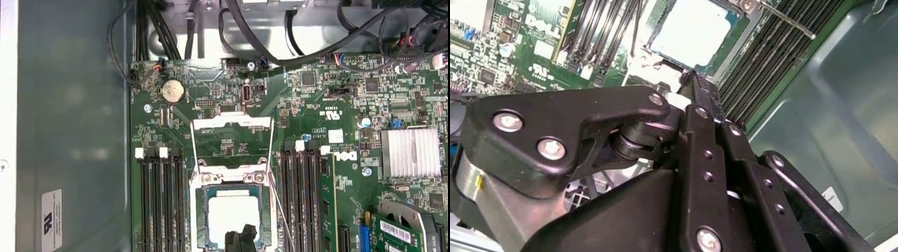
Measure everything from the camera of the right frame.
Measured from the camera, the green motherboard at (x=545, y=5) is 222 millimeters away.
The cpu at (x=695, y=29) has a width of 44 millimeters.
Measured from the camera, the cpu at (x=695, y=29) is 221 millimeters away.
